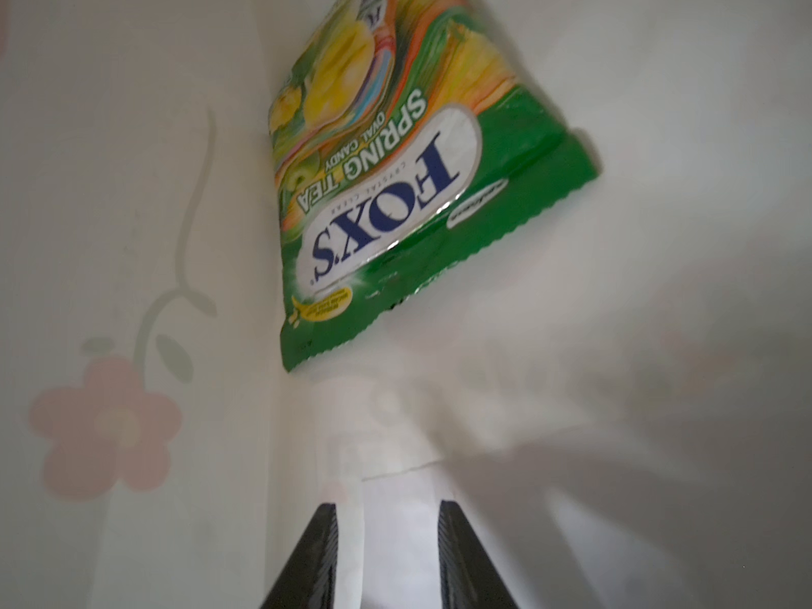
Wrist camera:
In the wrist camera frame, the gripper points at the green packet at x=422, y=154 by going up.
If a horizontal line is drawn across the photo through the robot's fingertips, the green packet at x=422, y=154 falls above it.
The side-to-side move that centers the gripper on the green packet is 1.5 cm to the right.
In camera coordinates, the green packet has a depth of 12.8 cm.
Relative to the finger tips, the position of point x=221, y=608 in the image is lower.
